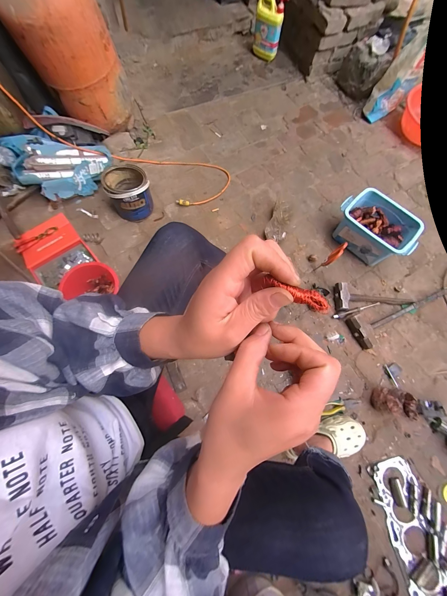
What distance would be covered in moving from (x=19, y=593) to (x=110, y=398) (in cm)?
25.8

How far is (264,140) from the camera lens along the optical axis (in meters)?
1.109

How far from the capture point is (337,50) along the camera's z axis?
1.103m

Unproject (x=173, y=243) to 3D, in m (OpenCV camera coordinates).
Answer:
(-0.099, -0.107, 0.443)

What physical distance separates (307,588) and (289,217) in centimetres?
113.7

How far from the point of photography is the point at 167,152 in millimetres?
1071

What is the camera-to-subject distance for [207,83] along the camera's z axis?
117.6cm

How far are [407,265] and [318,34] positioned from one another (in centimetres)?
115.4

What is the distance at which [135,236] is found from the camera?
0.941 meters

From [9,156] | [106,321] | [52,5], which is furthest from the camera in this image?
[9,156]

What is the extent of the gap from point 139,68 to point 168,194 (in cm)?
83.0

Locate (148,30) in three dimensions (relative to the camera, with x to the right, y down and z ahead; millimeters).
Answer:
(-387, -1377, 1162)

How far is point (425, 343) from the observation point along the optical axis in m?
0.818

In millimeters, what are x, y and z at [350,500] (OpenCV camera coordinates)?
(181, 288, 320)

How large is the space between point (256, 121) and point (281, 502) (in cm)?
142.1

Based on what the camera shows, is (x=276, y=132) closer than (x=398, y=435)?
No

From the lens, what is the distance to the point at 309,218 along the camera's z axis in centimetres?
96.2

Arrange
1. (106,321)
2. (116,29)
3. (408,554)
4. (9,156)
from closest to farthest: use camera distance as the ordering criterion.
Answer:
(106,321)
(408,554)
(9,156)
(116,29)

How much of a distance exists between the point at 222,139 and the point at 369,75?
742 mm

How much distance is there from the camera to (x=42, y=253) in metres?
0.882

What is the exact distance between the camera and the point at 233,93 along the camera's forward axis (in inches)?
45.54

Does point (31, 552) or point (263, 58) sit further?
point (263, 58)

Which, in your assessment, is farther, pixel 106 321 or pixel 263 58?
pixel 263 58
